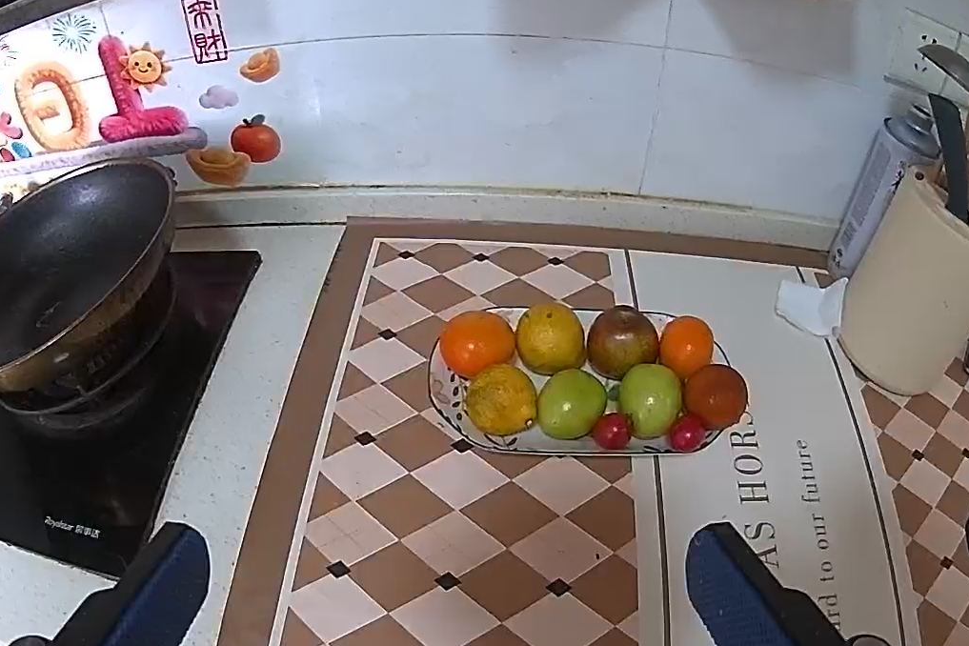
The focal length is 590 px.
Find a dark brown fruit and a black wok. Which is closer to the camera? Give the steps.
Dark brown fruit: pixel (622, 336), depth ~ 47.1 cm
Black wok: pixel (53, 274), depth ~ 54.8 cm
Compare the depths: 47.1 < 54.8
Closer to the camera: dark brown fruit
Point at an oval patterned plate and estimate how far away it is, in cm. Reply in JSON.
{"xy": [452, 392], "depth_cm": 49.5}
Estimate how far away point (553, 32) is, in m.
0.490
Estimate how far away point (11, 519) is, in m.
0.429
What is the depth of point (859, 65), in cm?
44.3
